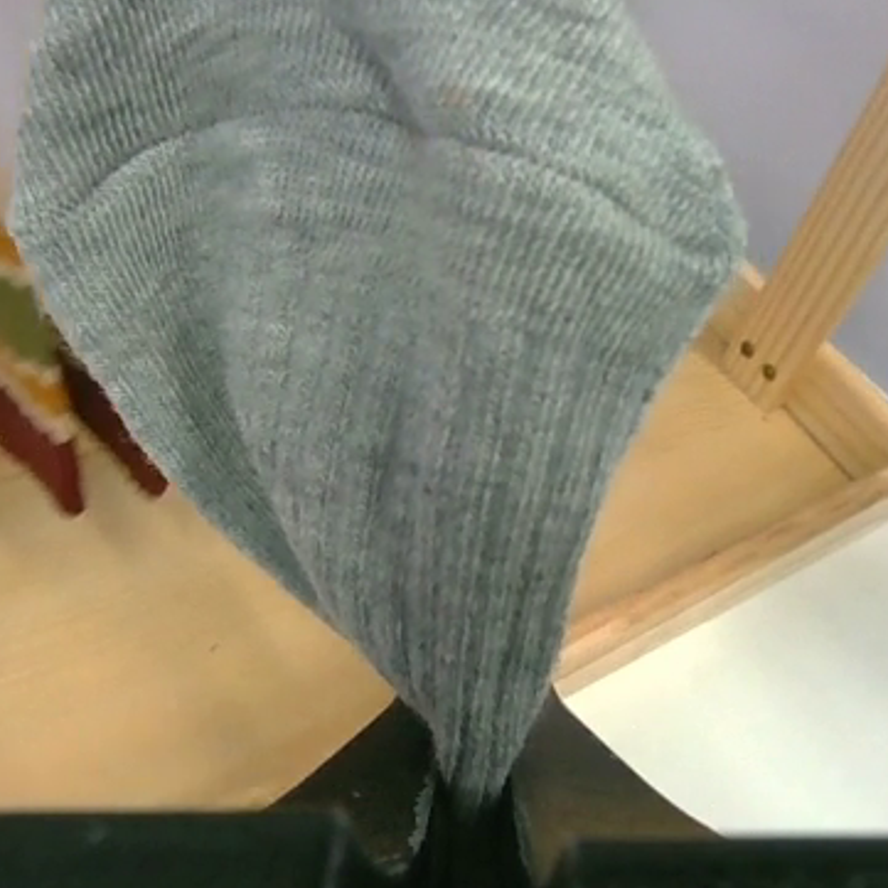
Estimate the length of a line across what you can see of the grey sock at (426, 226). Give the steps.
Actual size ≈ 6.3 cm
Edge pixels: (164, 468), (636, 33)
Size in the image = √((636 − 164)² + (468 − 33)²) = 642 px
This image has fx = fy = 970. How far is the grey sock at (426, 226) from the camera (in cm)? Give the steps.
Distance = focal length × actual size ÷ size in the image = 970 × 6.3 ÷ 642 = 9.5 cm
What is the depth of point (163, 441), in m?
0.10
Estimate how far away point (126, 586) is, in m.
0.44
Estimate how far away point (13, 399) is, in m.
0.34
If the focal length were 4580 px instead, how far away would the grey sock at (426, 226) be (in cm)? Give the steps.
Distance = focal length × actual size ÷ size in the image = 4580 × 6.3 ÷ 642 = 44.9 cm
